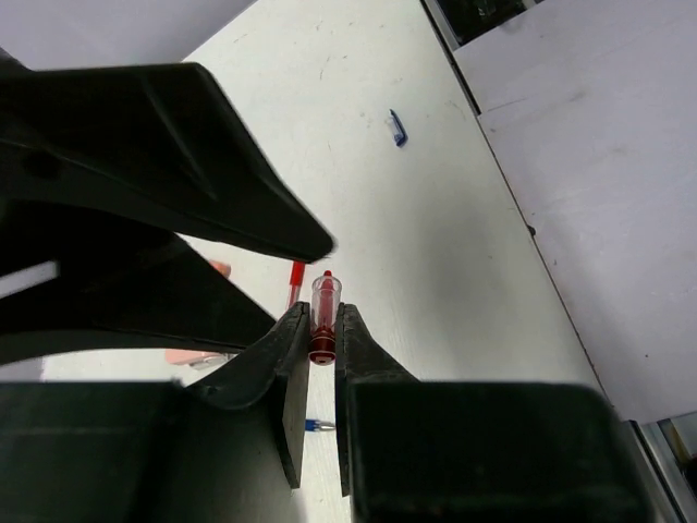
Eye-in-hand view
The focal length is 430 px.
How far apart are the surface at column 319, row 352 and the red cap @ column 325, row 294 in real space, point to point?
Roughly 25 mm in a straight line.
Please report the distance between the lens and the red cap @ column 325, row 294.
Looks like 152 mm.
Say the depth of the surface at column 327, row 37.
Close to 561 mm.
Estimate the true distance between the surface at column 667, row 114 and the surface at column 689, row 357.
I get 187 mm.
Is the distance from the camera to the surface at column 689, row 357 greater than the distance to the surface at column 319, row 352?
Yes.
What's the extra depth of the surface at column 396, row 51 beyond the surface at column 661, row 28?
Around 139 mm, I think.
